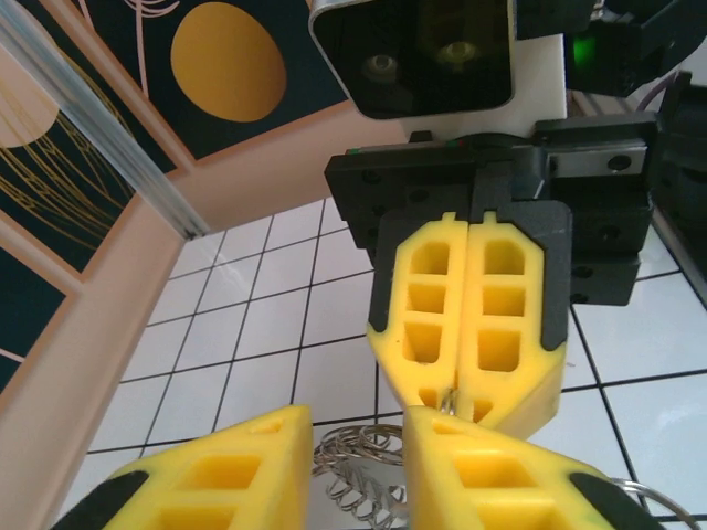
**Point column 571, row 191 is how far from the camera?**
0.141 metres.

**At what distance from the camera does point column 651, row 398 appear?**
0.340 metres.

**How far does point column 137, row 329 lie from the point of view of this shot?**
0.699 metres.

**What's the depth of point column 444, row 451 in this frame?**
0.071 metres.

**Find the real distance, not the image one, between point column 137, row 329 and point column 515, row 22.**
0.730 metres.

